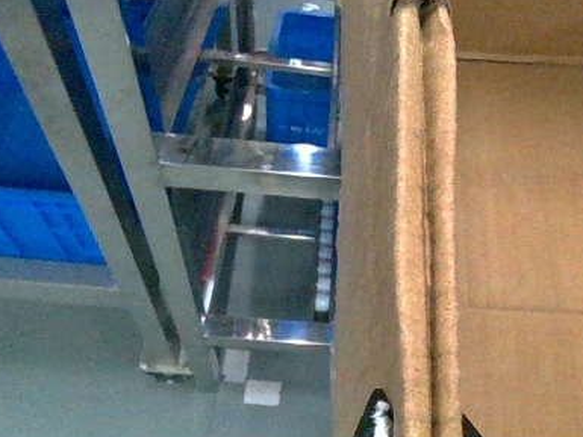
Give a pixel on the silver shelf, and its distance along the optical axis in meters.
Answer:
[97, 138], 0.579 meters

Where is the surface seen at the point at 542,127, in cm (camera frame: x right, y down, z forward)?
(12.8, -4.7, 30.6)

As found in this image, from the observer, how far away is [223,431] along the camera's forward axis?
3.421 ft

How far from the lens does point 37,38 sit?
47.2cm

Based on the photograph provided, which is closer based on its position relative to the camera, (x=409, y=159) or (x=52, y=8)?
(x=409, y=159)

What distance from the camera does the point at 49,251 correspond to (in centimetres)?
82.2

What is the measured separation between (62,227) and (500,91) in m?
0.601

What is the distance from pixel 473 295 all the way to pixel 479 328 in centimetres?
1.6

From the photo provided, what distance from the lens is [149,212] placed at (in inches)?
25.04

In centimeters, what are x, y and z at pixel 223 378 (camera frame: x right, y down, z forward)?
(-12.3, 29.3, 110.7)

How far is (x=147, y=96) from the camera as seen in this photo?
0.528 metres

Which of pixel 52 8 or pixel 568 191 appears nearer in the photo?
pixel 568 191

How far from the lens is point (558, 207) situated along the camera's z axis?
0.287 meters

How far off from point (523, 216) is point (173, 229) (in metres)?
0.441

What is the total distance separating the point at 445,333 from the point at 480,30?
0.866 feet

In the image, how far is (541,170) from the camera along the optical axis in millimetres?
296

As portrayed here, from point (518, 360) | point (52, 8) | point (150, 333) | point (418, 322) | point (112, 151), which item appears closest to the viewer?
point (418, 322)

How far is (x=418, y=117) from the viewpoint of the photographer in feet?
0.275
